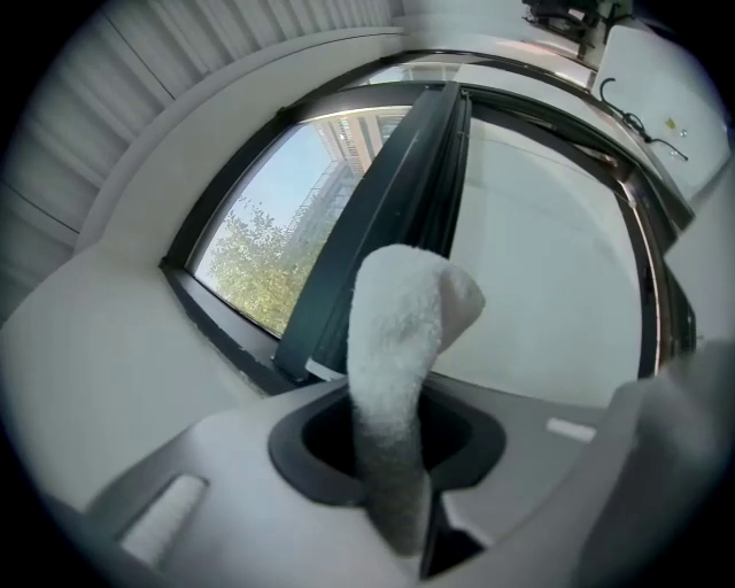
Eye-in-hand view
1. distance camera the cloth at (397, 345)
85 mm
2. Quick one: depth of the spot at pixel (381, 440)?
75 mm
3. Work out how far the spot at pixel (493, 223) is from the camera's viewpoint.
251 mm
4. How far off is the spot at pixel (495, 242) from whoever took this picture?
240 mm
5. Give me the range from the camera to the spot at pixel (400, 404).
76 mm
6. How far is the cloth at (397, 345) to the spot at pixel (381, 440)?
53 mm
